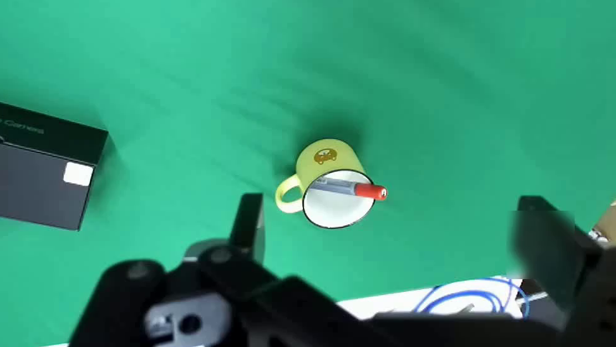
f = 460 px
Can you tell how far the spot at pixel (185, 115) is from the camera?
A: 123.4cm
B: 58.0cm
B
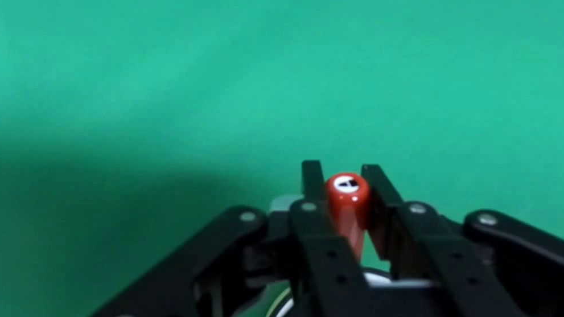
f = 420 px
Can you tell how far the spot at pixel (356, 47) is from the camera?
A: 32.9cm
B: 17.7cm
A
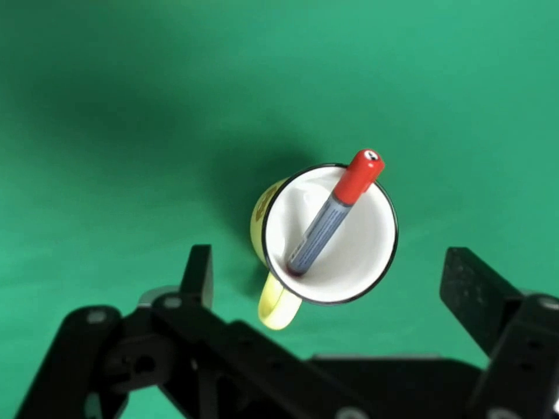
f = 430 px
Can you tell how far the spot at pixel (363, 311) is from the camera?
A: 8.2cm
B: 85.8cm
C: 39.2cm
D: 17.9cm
C
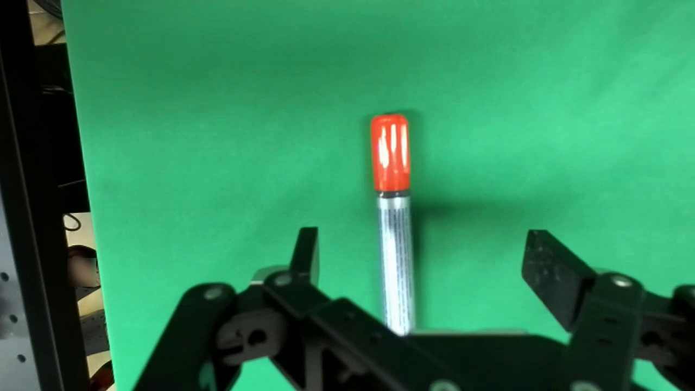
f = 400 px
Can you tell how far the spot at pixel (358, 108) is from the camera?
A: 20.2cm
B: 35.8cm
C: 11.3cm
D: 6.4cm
A
